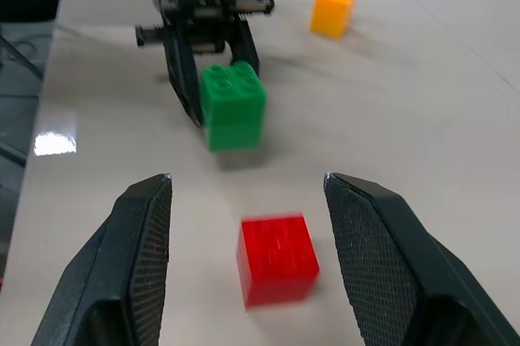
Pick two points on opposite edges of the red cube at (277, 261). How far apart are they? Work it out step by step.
Actual size ≈ 4.1 cm
Edges: (271, 216), (284, 302)
Size in the image = √((284 − 271)² + (302 − 216)²) = 87 px
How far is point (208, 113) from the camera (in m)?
0.209
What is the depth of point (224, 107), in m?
0.201
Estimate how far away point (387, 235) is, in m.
0.069
